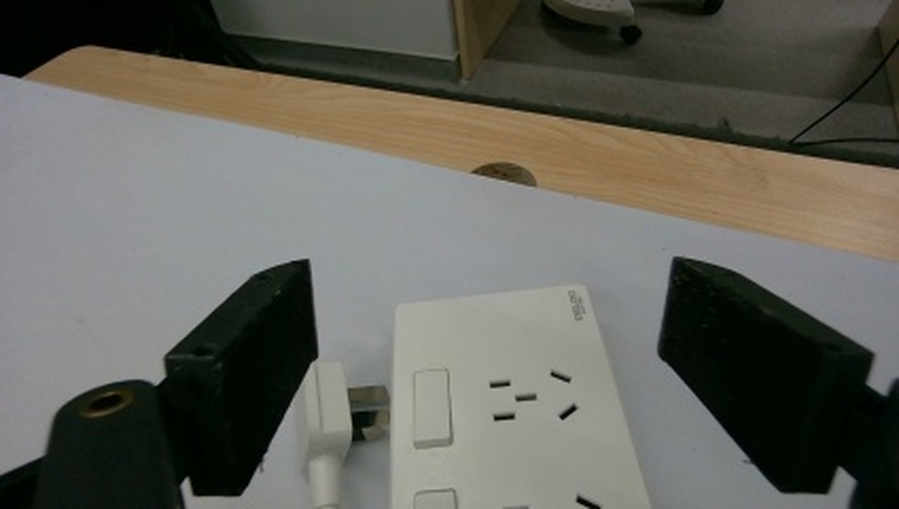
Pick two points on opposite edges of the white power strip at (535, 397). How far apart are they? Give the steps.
Physical size ~ 8.4 cm
Edge pixels: (393, 397), (618, 397)
Apparent size = 618 - 393 = 225 px
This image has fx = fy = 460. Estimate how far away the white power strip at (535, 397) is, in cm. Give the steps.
Depth = focal length * physical size / apparent size = 460 * 8.4 / 225 = 17.2 cm
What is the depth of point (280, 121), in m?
0.389
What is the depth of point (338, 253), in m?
0.260
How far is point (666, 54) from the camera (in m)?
1.513
